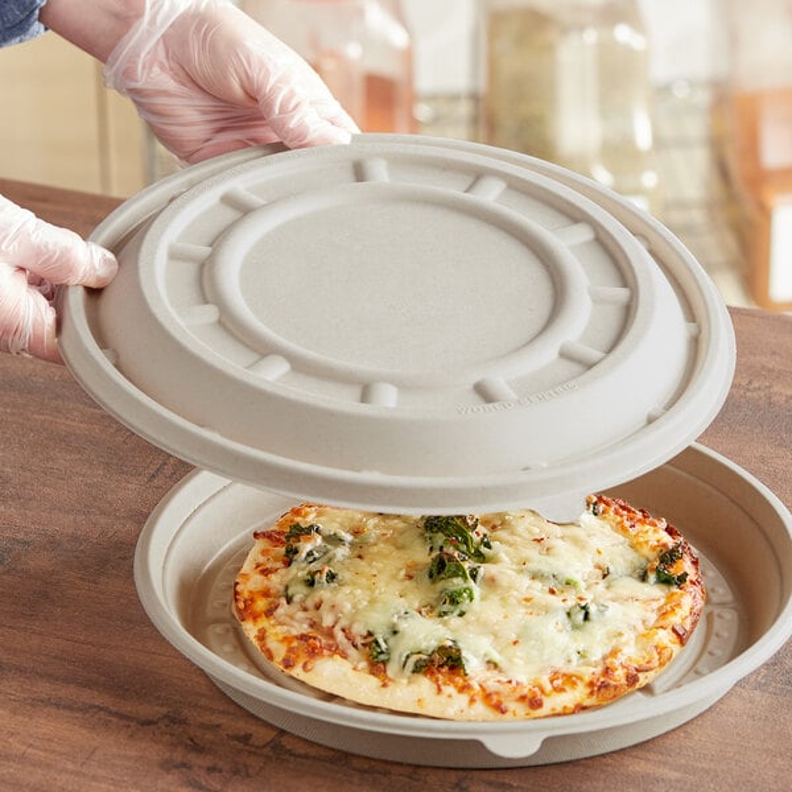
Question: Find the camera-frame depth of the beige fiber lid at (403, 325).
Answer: 87.7 centimeters.

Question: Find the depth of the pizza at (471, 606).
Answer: 91.6 centimeters.

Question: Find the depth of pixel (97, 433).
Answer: 109.9 centimeters.

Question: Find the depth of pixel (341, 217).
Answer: 94.0 centimeters.

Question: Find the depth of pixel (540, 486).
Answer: 82.3 centimeters.

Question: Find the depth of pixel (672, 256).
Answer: 94.7 centimeters.

